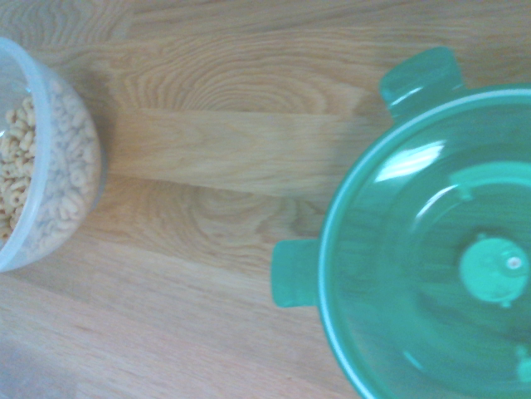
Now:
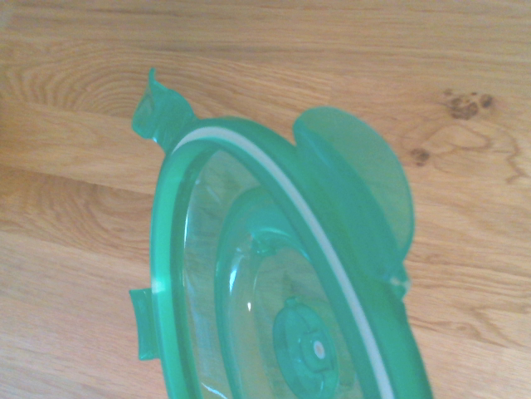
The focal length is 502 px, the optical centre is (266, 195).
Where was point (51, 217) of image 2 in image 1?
[156, 224]
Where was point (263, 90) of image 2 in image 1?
[379, 54]
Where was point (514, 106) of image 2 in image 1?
out of view
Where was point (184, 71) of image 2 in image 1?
[289, 50]
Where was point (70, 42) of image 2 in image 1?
[181, 42]
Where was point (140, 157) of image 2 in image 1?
[242, 152]
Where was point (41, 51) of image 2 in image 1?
[156, 55]
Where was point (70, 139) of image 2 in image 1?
[177, 140]
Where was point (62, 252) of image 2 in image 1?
[165, 262]
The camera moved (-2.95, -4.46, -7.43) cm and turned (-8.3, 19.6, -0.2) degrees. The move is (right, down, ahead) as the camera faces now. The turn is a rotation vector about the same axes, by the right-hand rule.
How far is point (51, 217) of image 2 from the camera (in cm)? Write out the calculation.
Match in image 1: (156, 224)
Lens distortion: small
Without the rotation = (156, 224) rotated by (8.3, -19.6, 0.2) degrees = (-48, 148)
Disparity in x = -48 - 51 = -99 px
Pixels from centre = -48 - 266 = -314 px
Depth = (focal length * move right - pixels from centre * move ahead) / disparity = (502 * (-2.95) - (-314) * (-7.43)) / (-99) = (-1480.9 - 2333.02) / (-99) = -3813.92 / (-99) = 38.5 cm
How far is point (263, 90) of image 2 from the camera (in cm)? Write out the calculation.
Match in image 1: (379, 54)
Lens distortion: small
Without the rotation = (379, 54) rotated by (8.3, -19.6, 0.2) degrees = (207, -25)
Disparity in y = -25 - 90 = -115 px
Pixels from centre = -25 - 195 = -220 px
Depth = (focal length * move down - pixels from centre * move ahead) / disparity = (502 * (-4.46) - (-220) * (-7.43)) / (-115) = (-2238.92 - 1634.6) / (-115) = -3873.52 / (-115) = 33.7 cm
